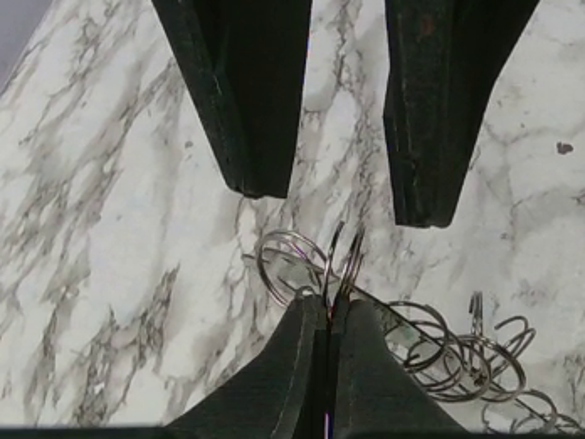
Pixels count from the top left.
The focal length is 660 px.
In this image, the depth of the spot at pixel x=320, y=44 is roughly 489 millimeters.
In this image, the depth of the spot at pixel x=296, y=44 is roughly 137 millimeters.
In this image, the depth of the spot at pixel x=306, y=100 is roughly 466 millimeters.
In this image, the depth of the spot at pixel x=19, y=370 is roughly 476 millimeters.
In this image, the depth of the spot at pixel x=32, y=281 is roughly 518 millimeters.
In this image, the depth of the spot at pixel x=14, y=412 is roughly 459 millimeters.
